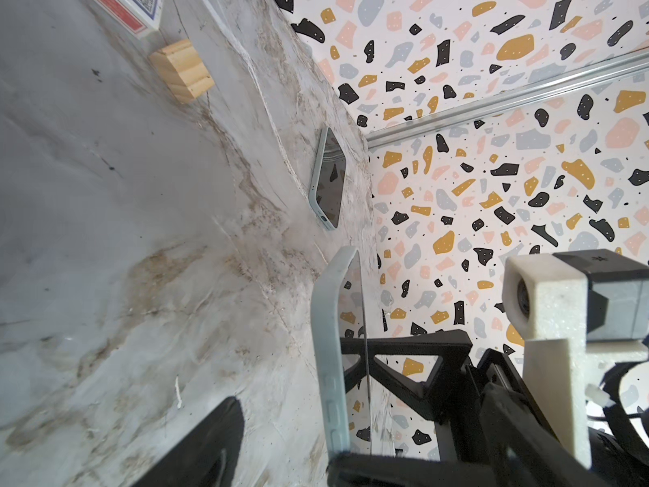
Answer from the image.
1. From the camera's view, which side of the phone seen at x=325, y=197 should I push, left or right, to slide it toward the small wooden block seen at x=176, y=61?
right
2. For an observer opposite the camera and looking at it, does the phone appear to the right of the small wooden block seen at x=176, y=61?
no
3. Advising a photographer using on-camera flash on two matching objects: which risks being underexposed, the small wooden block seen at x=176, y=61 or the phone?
the phone
